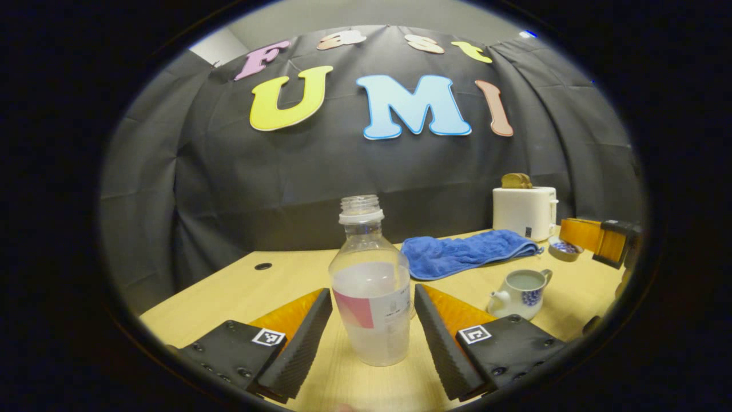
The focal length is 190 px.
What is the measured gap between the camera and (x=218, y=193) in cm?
55.8

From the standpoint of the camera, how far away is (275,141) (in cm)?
53.9

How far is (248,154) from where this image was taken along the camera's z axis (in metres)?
0.54

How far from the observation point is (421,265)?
0.36 meters

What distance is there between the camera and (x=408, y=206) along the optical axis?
0.58 m

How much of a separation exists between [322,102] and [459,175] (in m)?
0.56

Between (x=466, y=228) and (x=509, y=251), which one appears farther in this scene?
(x=466, y=228)

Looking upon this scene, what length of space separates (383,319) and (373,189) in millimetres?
495

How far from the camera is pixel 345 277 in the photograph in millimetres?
114

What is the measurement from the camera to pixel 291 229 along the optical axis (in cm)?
59.3

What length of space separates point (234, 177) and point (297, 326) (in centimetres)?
69.4

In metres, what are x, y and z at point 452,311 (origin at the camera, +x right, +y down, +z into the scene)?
(0.055, 0.075, 0.092)

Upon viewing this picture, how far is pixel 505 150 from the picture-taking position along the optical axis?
1.821 feet

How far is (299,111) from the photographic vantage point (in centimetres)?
52.4

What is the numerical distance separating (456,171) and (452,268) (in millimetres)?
389

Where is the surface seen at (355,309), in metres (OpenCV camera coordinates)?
(-0.008, 0.078, 0.109)

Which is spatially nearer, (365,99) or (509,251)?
(509,251)

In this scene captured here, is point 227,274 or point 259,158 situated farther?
point 259,158

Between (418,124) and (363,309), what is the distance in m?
0.62

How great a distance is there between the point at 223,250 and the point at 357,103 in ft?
2.83

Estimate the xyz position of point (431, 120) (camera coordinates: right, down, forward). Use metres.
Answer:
(0.221, -0.352, 0.537)
